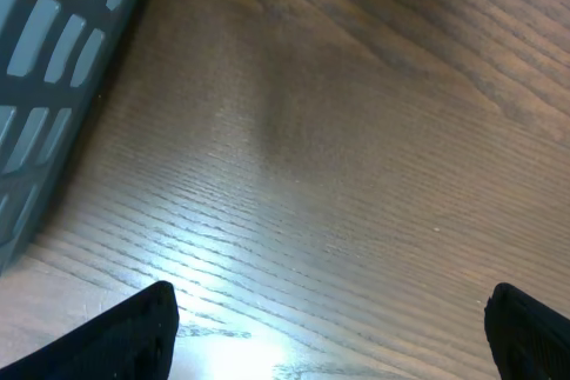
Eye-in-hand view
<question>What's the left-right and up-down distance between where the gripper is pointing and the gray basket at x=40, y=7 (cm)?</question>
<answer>Move 9 cm left and 7 cm up.</answer>
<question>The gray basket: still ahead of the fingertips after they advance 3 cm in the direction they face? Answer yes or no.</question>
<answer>Yes.</answer>
